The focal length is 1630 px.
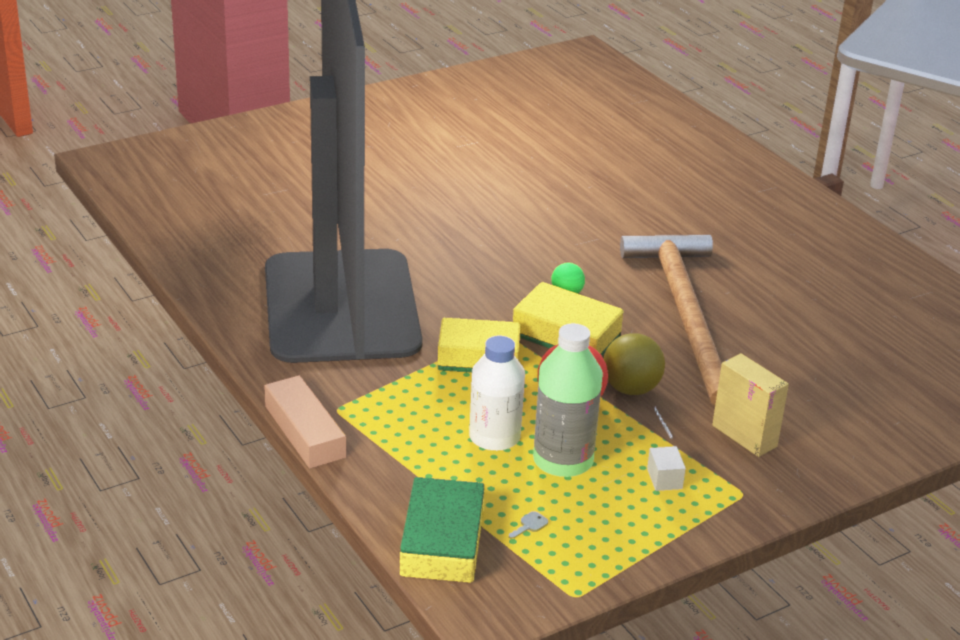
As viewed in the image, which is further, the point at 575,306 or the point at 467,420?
the point at 575,306

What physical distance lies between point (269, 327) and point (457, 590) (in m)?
0.46

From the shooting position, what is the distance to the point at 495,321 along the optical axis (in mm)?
1809

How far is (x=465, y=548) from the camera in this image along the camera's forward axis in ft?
4.90

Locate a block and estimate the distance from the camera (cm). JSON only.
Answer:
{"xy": [666, 468], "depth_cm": 161.7}

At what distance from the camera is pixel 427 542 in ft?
4.92

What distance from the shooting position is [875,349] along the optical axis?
1855 mm

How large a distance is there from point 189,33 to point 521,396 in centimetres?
206.1

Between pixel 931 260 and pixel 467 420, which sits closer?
pixel 467 420

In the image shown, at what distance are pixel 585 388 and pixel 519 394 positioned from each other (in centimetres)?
8.9

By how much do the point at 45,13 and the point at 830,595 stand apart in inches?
102.27

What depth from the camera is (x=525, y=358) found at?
1811mm

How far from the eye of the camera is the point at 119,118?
3639 millimetres

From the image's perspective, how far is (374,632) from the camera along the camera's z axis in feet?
7.70

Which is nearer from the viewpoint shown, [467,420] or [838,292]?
[467,420]

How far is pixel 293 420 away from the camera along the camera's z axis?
1650mm

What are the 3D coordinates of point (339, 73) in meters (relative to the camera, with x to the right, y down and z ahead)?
(-0.143, -0.251, 1.658)

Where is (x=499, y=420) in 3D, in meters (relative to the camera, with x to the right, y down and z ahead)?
(0.020, 0.102, 1.651)
